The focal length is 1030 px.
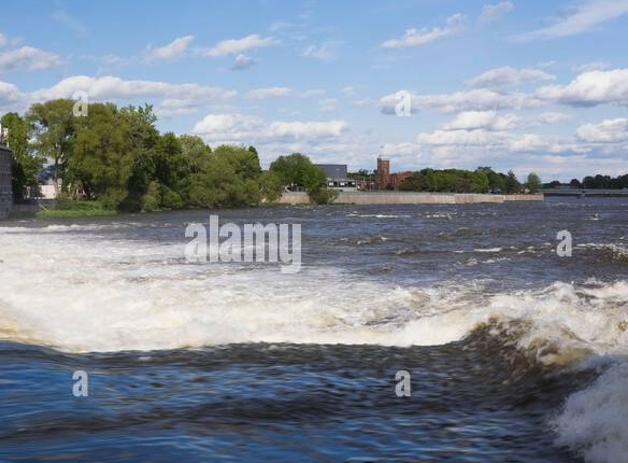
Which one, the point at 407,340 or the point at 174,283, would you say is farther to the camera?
the point at 174,283

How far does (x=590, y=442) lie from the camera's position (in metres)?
12.3

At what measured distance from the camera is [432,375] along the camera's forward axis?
17516 mm

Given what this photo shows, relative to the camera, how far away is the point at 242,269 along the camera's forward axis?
136 ft

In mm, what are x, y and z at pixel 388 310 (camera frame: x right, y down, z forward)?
(1951, 2091, 27279)

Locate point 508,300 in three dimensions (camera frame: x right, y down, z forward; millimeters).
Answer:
(4997, 1812, 27052)

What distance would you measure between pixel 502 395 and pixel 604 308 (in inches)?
424

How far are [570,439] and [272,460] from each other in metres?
3.77

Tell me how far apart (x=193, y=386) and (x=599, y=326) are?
31.5 ft

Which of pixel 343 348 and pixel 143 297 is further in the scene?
pixel 143 297

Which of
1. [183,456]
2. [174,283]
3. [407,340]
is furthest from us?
[174,283]

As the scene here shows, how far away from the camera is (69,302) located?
95.2 ft

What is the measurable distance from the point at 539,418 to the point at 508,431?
89 centimetres

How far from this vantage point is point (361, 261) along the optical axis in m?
48.6

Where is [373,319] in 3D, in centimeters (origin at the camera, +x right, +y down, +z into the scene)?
(146, 217, 2548)

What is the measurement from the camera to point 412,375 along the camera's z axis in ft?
57.1

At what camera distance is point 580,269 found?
1647 inches

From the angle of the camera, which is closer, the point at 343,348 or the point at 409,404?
the point at 409,404

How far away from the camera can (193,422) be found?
1301 cm

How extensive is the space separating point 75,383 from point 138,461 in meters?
4.17

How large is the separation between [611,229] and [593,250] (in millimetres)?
25402

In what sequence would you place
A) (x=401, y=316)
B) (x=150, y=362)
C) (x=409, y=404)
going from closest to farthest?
(x=409, y=404)
(x=150, y=362)
(x=401, y=316)

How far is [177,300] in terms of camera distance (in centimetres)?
2815
